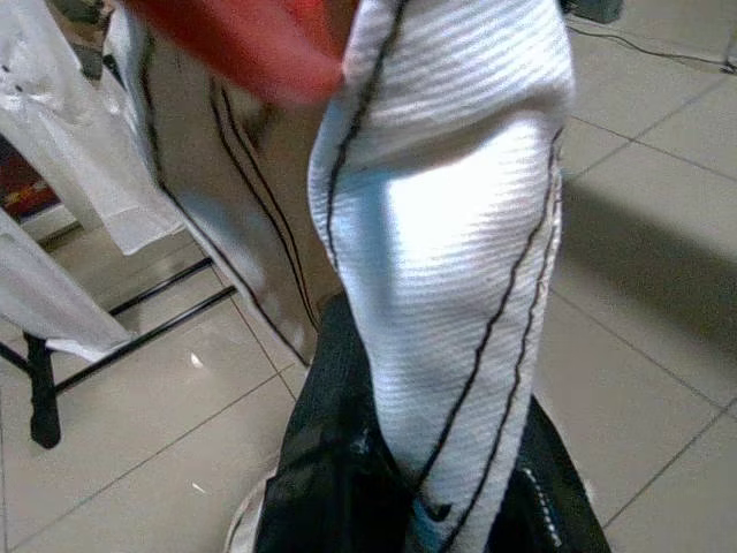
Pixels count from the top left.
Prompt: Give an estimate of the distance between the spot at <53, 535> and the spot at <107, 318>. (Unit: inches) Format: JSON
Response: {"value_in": 17.5}

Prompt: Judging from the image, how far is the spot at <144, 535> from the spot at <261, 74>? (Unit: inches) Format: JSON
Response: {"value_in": 37.4}

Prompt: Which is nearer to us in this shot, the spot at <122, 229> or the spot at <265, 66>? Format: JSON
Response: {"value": "spot at <265, 66>"}

